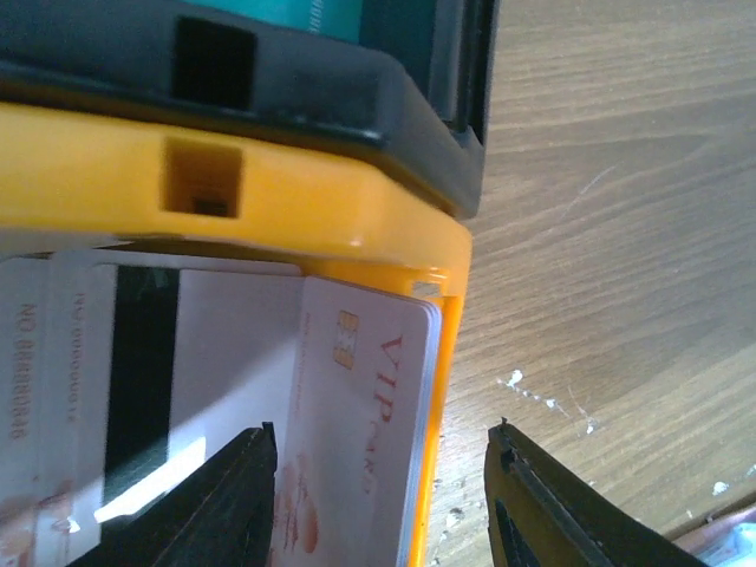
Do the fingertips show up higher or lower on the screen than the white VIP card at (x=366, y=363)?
lower
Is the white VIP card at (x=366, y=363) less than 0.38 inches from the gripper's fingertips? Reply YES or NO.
NO
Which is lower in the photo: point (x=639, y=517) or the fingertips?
point (x=639, y=517)
